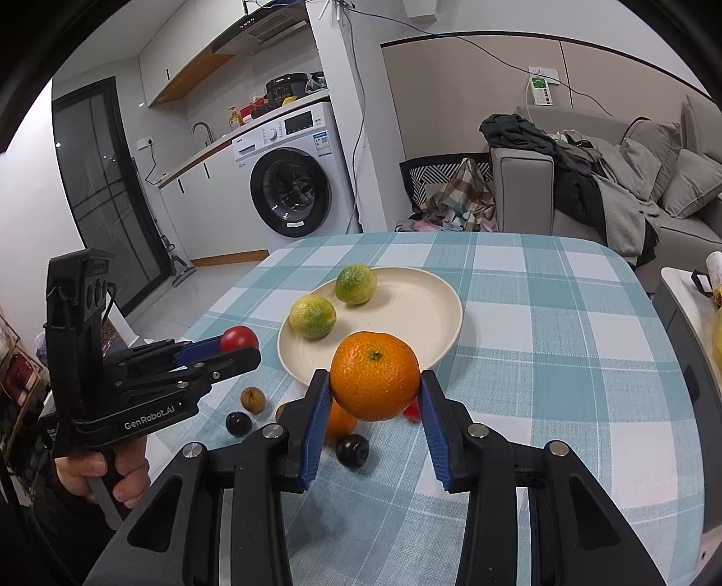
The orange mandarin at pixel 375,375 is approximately 4 cm in width.
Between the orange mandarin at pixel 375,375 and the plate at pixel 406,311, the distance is 20 cm.
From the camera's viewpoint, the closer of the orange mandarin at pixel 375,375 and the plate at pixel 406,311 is the orange mandarin.
